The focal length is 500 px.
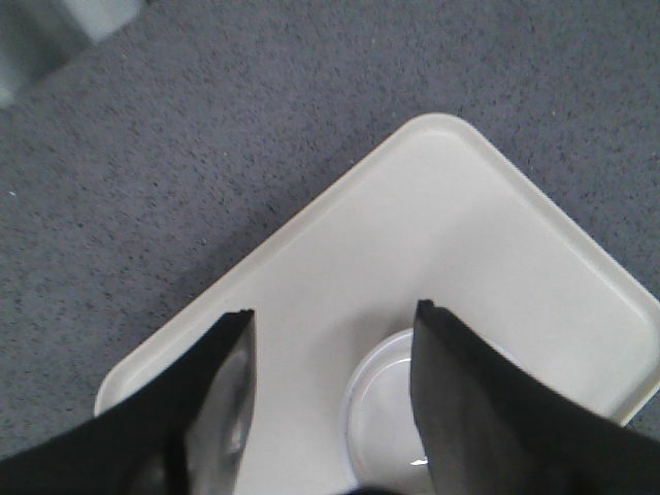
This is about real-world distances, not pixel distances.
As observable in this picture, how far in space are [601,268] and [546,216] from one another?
0.047m

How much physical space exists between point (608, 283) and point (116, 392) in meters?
0.313

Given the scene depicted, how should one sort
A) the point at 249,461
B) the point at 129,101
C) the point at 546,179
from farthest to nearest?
the point at 129,101 → the point at 546,179 → the point at 249,461

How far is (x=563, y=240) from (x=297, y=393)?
197mm

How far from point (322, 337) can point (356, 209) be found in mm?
88

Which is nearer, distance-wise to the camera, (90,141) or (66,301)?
(66,301)

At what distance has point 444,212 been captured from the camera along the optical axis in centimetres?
34.1

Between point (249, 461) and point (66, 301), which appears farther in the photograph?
point (66, 301)

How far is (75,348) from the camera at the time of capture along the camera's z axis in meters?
0.325

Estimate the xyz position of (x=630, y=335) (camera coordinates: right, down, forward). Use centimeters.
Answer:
(18.4, 6.8, 31.3)

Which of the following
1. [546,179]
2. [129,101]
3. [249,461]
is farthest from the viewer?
[129,101]

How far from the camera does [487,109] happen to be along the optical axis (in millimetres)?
367

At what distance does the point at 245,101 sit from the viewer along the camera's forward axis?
374mm

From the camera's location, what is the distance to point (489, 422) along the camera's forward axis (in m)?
0.079

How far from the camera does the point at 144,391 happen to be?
8.0 cm

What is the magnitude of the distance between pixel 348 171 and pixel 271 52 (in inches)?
4.51

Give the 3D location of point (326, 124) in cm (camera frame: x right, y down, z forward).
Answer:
(-0.3, -7.3, 36.6)

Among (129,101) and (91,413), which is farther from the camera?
(129,101)

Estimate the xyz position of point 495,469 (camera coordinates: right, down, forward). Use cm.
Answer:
(2.5, 3.7, 7.7)

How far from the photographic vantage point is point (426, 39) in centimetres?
38.5

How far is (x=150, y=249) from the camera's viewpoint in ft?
1.126

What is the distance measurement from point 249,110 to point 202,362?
30.5cm

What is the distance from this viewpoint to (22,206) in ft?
1.166
